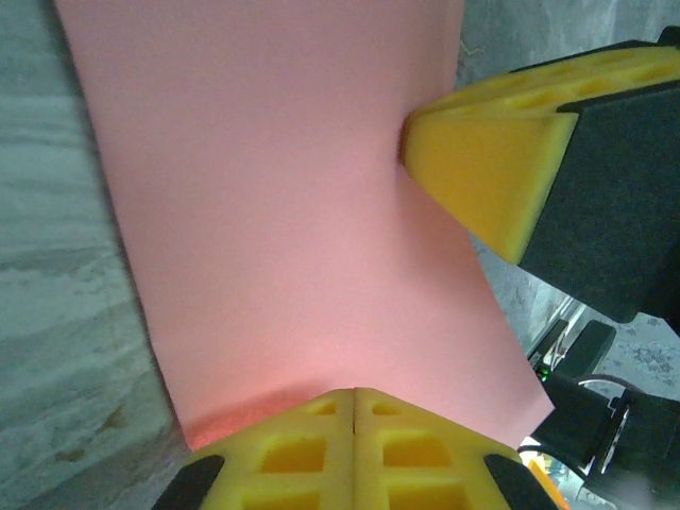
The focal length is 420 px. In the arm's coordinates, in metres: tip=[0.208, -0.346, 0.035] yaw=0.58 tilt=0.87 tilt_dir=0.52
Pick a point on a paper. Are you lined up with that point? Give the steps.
Paper: pixel (299, 271)
Where the gripper would land, going straight down: (291, 371)
Offset right in the picture ≈ 0.006 m
Offset up in the picture ≈ 0.026 m
Picture right, in the arm's axes = (cos(yaw), sin(yaw)) = (cos(0.58), sin(0.58)) = (0.836, 0.548)
Picture up, in the arm's axes = (-sin(yaw), cos(yaw)) = (-0.548, 0.836)
Move = offset right · picture right + offset up · picture up = 0.006 · (0.836, 0.548) + 0.026 · (-0.548, 0.836) = (-0.009, 0.025) m
Target = tip + move = (0.208, -0.346) + (-0.009, 0.025) = (0.199, -0.321) m
Length of the move = √((-0.009)² + 0.025²) = 0.027 m
Lined up (within 0.02 m)? 0.027 ≥ 0.02, so no
